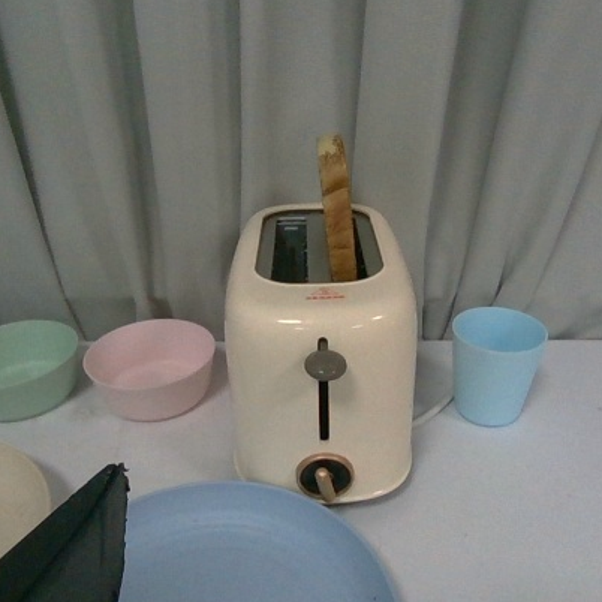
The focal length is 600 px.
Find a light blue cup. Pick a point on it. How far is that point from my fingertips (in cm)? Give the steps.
Where the fingertips would meet: pixel (345, 467), depth ≈ 10.0 cm
Light blue cup: pixel (482, 372), depth ≈ 48.0 cm
Forward = object depth - fingertip depth = 48.0 - 10.0 = 38.0 cm
Right of the fingertips ≈ 14.0 cm
Down from the fingertips ≈ 0.8 cm
Total distance = sqrt(forward^2 + right^2 + down^2) = sqrt(38.0^2 + 14.0^2 + 0.8^2) = 40.5 cm
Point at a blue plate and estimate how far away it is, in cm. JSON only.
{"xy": [249, 587], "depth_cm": 37.2}
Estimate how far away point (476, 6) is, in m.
0.447
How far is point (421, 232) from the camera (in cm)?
52.6
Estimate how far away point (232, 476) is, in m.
0.464
